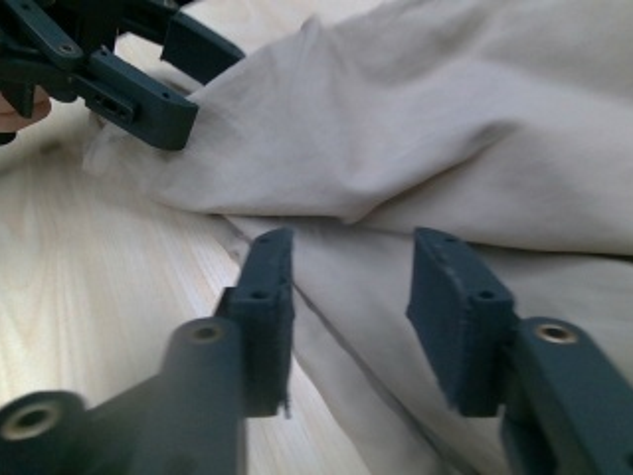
Q1. what is distance between point (214, 159) and point (400, 295)
[centimeters]
A1. 10.5 centimetres

Q2. If you stretched a string from point (402, 410) straight to point (287, 414), how long would it be (centimeters)?
A2. 3.8 centimetres

Q3. Tell me the distance from the camera to point (287, 414). [centimeters]
A3. 14.0 centimetres

Q4. does point (402, 410) sit closer to the lens than point (214, 159) does
(yes/no)
A4. Yes

